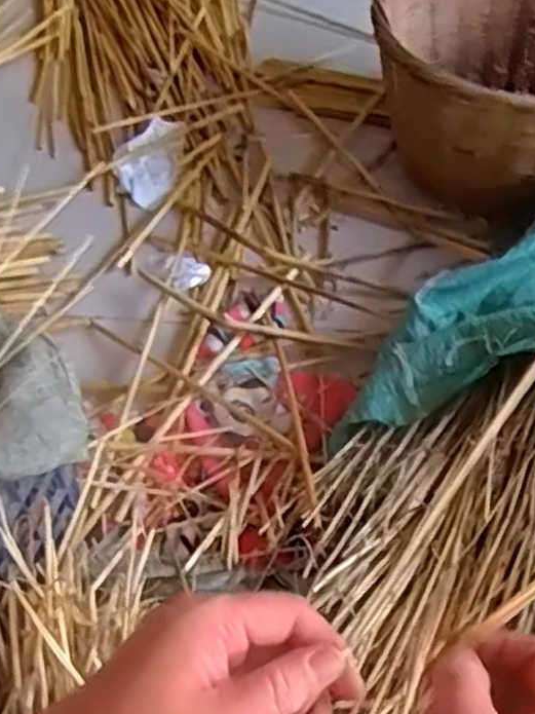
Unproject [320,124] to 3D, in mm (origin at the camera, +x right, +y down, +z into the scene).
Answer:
(89, -371, 1349)

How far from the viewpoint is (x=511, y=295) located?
0.987 meters

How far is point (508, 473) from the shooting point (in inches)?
31.09

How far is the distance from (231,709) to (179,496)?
0.612 metres

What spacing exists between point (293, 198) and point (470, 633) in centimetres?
95.6

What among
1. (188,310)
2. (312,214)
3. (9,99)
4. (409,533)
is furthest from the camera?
(9,99)

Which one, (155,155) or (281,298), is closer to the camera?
(281,298)

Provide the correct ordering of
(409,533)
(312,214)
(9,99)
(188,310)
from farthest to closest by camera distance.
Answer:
(9,99) > (312,214) > (188,310) > (409,533)

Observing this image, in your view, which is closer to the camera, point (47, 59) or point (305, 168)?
point (305, 168)

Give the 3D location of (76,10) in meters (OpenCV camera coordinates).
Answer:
(-0.331, -0.595, 1.488)

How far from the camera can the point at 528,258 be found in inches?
38.71

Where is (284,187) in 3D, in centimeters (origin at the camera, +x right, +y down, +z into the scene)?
(2.8, -24.8, 122.8)

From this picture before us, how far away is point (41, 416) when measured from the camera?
25.69 inches

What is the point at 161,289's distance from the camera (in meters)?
1.068

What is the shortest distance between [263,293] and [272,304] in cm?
3.6

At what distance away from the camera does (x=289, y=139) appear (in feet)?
4.266

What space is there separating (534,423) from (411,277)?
1.279 feet

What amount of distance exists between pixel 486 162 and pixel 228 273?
372mm

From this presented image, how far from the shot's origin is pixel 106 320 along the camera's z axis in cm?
110.8

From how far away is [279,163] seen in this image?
124.8 centimetres

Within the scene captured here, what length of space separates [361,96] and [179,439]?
28.79 inches

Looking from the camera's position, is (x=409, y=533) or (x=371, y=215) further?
(x=371, y=215)

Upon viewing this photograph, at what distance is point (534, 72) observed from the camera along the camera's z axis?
4.424ft
